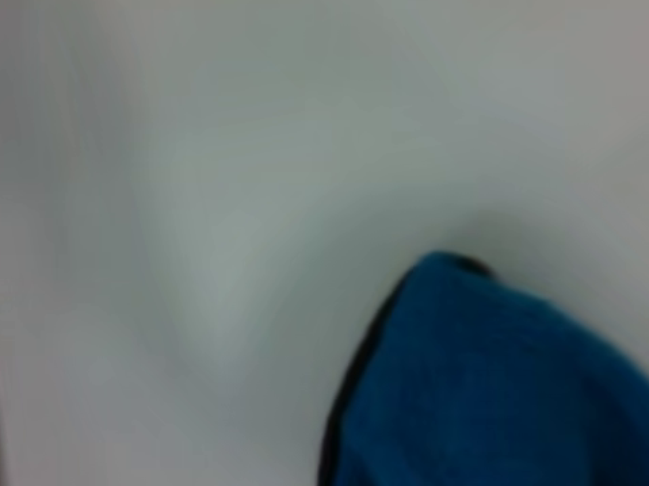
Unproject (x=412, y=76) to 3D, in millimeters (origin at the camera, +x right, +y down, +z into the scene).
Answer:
(21, -40, 195)

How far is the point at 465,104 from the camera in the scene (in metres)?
0.193

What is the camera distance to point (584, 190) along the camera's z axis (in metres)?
0.188

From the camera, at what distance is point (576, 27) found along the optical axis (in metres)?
0.184

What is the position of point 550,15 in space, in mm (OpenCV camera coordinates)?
(50, -51, 185)

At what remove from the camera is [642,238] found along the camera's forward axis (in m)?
0.185

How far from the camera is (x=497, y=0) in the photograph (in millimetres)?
188

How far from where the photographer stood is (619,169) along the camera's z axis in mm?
185

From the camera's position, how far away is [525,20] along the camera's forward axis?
0.187m

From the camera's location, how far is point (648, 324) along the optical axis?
185 mm

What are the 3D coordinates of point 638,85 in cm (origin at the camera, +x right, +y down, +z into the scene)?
(6.9, -3.4, 18.2)

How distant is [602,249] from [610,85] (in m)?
0.036

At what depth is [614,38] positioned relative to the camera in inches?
7.19

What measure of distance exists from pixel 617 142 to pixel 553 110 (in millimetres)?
16
